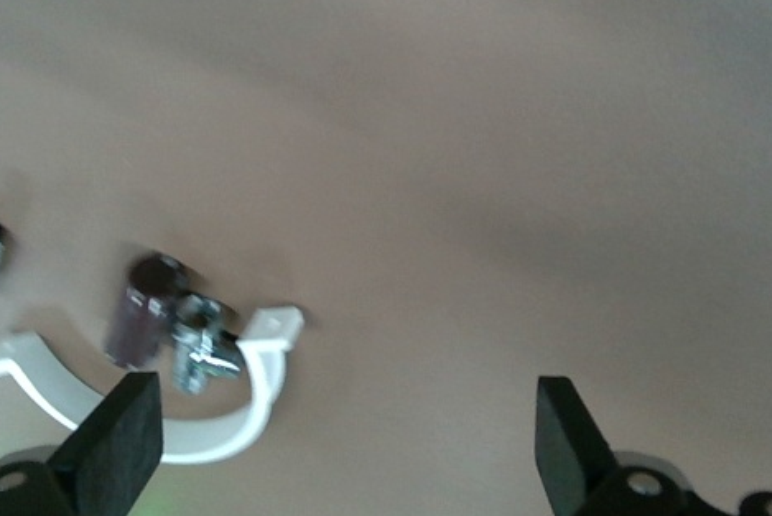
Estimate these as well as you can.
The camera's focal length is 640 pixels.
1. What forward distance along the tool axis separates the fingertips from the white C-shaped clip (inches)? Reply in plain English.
Around 7.8 inches forward.
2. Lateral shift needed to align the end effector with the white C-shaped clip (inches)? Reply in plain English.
That's 3.7 inches left.
